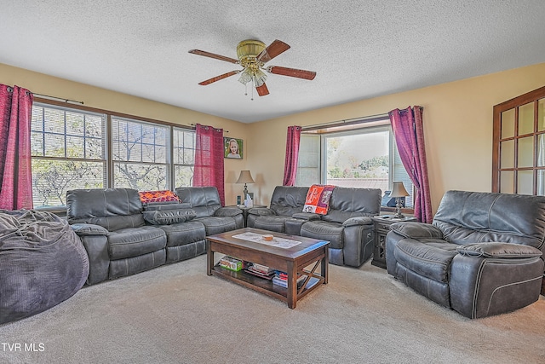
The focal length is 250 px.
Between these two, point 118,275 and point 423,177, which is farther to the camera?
point 423,177

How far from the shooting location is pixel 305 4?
1.89 m

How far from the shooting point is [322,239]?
3354 mm

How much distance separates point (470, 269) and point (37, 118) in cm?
500

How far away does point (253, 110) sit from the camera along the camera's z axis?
190 inches

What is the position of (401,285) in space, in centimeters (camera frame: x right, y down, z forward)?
(137, 109, 264)

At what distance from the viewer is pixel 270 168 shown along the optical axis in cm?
559

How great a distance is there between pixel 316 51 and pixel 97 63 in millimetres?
2486

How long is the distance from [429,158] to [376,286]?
214 cm

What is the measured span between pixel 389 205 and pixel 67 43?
457 cm

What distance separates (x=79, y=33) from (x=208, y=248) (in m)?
2.43

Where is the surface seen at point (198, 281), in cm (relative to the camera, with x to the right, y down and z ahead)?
(-81, 109, 272)

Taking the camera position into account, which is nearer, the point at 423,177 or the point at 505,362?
the point at 505,362

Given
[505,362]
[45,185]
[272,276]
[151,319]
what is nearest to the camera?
[505,362]

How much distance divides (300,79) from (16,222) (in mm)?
3404

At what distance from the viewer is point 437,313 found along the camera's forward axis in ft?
6.83

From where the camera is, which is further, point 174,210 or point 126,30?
point 174,210

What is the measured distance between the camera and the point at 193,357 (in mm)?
1554

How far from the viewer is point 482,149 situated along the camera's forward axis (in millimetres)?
3236

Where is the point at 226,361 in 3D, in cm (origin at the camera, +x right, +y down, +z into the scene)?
(-28, 110, 152)

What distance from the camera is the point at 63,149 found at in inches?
135

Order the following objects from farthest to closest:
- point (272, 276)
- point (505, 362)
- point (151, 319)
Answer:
point (272, 276)
point (151, 319)
point (505, 362)

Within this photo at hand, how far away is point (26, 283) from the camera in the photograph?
197cm
